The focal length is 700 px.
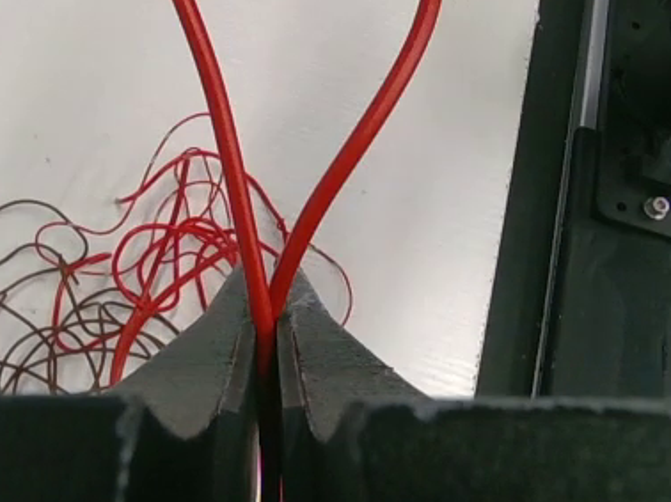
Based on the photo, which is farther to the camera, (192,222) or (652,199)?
(652,199)

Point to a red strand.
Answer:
[203,59]

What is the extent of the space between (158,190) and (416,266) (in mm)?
150

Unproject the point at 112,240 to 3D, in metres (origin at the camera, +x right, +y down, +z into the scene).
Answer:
(-0.120, -0.006, 0.368)

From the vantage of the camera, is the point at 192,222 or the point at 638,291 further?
the point at 638,291

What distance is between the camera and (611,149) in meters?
0.438

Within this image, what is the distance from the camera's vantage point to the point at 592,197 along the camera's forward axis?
1.414ft

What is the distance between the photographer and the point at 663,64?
0.418 metres

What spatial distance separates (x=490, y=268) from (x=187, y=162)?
183 millimetres

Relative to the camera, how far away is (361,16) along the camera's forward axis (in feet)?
1.470

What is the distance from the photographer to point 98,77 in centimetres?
39.8

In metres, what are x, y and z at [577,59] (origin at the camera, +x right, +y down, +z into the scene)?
(0.163, -0.130, 0.475)

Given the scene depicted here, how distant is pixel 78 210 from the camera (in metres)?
0.370

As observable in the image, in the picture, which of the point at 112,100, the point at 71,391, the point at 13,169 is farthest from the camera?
the point at 112,100

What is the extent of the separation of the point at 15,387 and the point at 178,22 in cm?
23.5

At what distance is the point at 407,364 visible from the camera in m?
0.380

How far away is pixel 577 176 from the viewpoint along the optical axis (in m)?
0.435

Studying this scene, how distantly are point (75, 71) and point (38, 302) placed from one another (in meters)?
0.141
